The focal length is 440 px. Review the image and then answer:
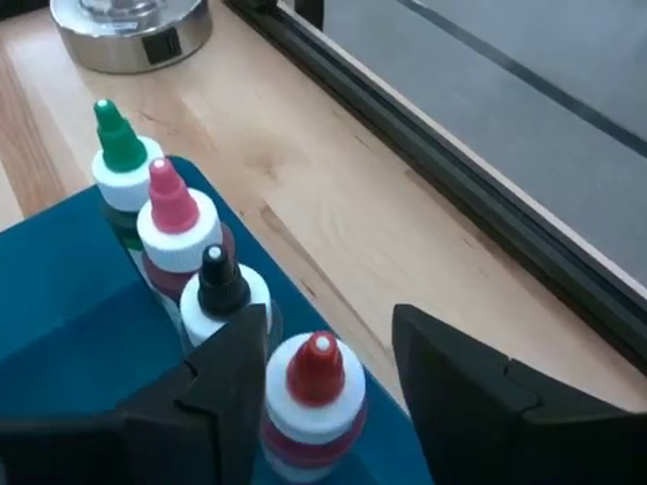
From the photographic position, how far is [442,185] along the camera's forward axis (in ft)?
0.919

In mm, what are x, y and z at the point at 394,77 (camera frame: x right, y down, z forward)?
(277, -654, 1761)

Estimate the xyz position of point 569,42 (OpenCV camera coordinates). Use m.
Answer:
(1.044, -0.853, 1.944)

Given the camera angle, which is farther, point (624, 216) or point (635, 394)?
point (624, 216)

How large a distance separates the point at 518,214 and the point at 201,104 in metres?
0.229

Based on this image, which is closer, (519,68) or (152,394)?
(152,394)

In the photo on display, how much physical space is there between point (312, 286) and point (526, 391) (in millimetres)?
179

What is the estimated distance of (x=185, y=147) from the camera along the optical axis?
0.297m

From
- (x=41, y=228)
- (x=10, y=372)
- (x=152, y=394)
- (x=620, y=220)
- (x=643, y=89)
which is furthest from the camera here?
(x=643, y=89)

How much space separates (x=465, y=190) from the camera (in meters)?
0.269

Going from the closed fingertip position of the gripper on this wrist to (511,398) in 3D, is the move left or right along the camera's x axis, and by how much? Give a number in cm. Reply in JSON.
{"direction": "right", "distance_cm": 2.5}

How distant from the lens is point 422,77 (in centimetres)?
176.7

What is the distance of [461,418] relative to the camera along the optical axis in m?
0.075

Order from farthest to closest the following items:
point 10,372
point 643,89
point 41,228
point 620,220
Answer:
point 643,89 > point 620,220 > point 10,372 > point 41,228

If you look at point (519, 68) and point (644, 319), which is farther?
point (519, 68)

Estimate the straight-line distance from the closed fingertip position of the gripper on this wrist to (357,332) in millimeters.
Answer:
123

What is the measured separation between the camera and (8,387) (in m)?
0.199

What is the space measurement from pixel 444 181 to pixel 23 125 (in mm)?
298

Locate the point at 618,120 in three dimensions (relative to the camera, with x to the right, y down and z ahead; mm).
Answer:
(1068, -444, 1673)

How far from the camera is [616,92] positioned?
1763mm

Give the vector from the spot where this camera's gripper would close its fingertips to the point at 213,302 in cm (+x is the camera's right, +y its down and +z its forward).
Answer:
(-3.2, -0.3, 0.9)

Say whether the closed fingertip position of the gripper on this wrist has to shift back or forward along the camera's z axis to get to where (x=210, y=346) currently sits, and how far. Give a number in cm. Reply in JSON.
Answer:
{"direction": "back", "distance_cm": 3.1}

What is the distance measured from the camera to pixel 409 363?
96 millimetres

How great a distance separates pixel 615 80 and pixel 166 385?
2.198 metres

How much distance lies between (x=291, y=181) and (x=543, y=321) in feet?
0.541

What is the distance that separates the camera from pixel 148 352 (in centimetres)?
21.5

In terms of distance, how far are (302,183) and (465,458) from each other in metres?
0.224
